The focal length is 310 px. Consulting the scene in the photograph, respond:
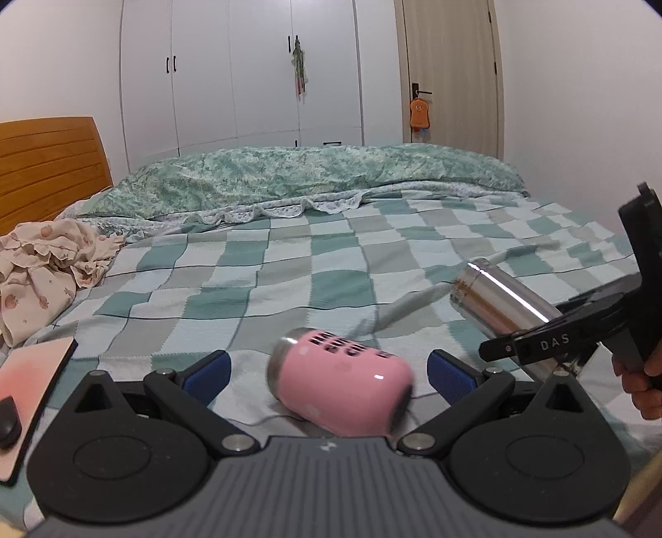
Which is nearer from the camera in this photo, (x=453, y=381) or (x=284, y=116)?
(x=453, y=381)

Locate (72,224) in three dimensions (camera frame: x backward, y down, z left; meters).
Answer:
(-0.614, -0.137, 0.701)

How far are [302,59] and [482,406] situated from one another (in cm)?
220.5

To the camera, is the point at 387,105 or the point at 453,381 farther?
the point at 387,105

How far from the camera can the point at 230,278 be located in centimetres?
54.7

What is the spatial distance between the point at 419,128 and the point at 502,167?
1.093m

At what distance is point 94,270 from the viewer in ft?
1.921

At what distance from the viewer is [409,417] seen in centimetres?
26.3

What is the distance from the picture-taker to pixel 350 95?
185.4 centimetres

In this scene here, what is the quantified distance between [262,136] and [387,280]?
177.2 centimetres

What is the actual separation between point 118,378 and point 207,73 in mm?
2079

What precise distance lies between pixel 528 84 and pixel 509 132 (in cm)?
48.0

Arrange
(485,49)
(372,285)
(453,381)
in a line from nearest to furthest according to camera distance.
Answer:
(453,381) < (372,285) < (485,49)

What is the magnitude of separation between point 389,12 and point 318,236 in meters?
2.041

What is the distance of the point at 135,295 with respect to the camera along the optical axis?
0.492m

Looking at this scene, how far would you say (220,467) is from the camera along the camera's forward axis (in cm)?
5.0

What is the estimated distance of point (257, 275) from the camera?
54.8 cm

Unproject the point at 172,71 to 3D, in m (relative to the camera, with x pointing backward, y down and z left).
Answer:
(-1.586, -1.403, 1.087)

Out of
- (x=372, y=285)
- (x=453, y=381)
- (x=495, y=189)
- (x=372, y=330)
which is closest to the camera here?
(x=453, y=381)

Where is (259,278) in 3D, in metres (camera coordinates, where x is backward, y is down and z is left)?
(-0.539, 0.006, 0.125)

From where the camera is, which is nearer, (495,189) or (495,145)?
(495,189)

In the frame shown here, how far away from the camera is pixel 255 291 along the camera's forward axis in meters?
0.496

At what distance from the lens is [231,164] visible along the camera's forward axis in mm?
1025
